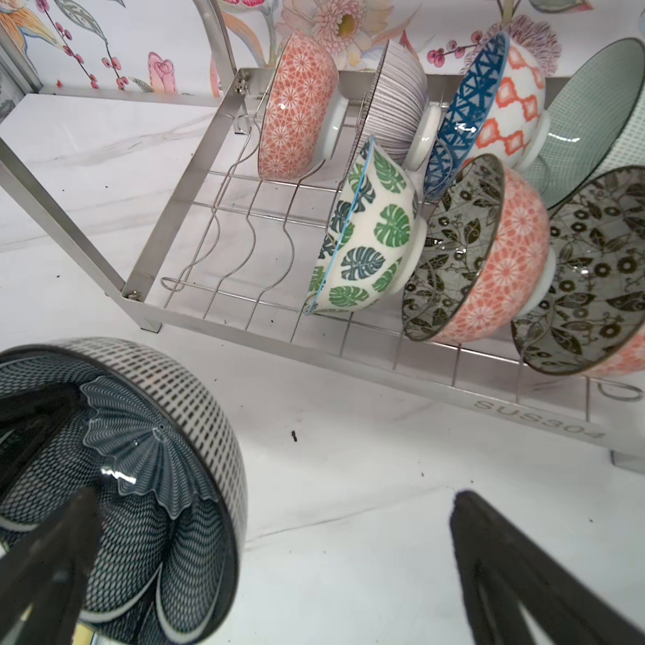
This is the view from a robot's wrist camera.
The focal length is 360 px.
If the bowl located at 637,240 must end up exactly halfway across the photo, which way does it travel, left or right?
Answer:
left
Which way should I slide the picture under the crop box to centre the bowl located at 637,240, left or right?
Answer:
left
